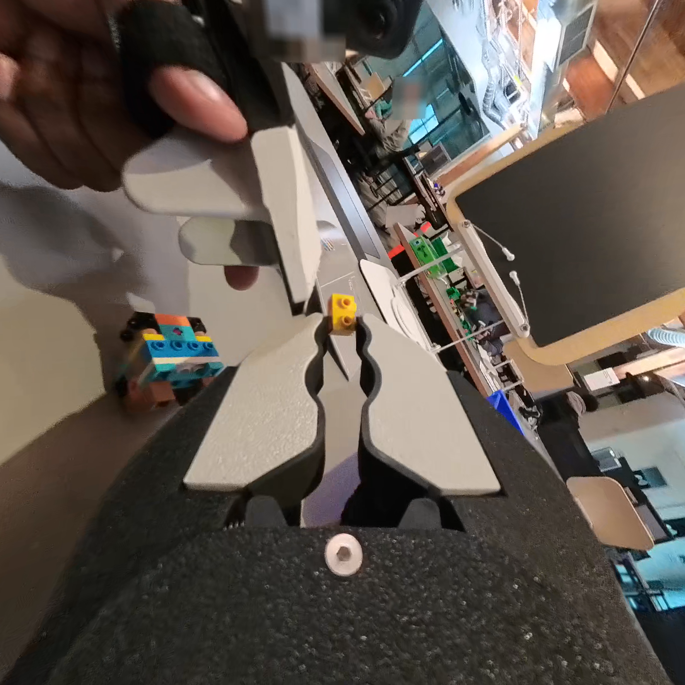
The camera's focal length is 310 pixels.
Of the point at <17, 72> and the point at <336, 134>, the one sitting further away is the point at <336, 134>.
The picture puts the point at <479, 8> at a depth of 190.0 in.
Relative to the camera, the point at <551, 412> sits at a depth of 88.8 in.
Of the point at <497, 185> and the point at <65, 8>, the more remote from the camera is the point at <497, 185>.
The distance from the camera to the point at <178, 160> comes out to 4.0 in.
